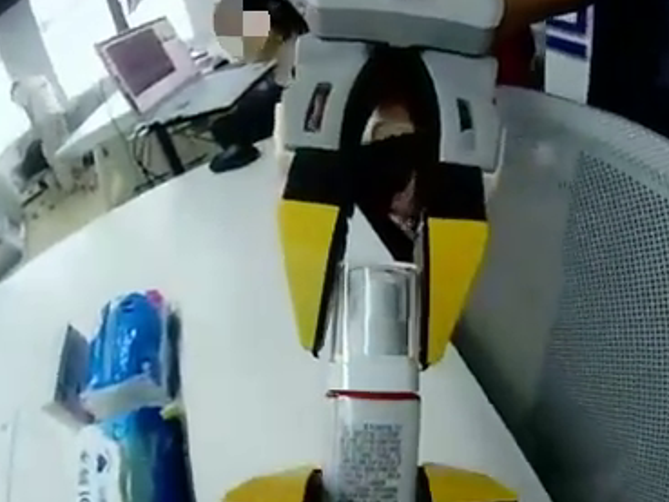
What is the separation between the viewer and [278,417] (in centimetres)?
30.7

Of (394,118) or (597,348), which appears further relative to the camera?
(597,348)

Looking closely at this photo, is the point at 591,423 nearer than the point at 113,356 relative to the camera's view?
Yes

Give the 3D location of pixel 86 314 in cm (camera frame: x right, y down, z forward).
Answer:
(-37.9, 8.2, 49.0)

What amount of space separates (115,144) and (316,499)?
232.4cm

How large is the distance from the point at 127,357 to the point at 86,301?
0.269 meters

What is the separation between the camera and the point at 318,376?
33.0 centimetres

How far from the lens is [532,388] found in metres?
0.269

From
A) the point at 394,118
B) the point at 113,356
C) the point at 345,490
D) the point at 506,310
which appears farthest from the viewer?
the point at 113,356

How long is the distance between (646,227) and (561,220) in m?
0.070

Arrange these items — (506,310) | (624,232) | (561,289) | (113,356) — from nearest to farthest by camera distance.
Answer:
(624,232), (561,289), (506,310), (113,356)

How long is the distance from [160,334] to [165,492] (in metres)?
0.175

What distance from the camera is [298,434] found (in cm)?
29.1

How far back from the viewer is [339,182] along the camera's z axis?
12.9 centimetres

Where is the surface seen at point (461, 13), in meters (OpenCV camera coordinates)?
(0.045, -0.091, 0.119)

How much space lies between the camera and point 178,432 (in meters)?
0.309

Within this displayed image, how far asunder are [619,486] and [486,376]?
0.547 ft

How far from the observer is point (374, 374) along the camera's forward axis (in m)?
0.103

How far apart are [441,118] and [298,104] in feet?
0.175

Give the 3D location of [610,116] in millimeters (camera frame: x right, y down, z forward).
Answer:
(177, -96, 195)

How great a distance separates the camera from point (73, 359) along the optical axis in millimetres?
359

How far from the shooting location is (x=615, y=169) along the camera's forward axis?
0.635 ft

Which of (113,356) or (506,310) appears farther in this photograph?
(113,356)
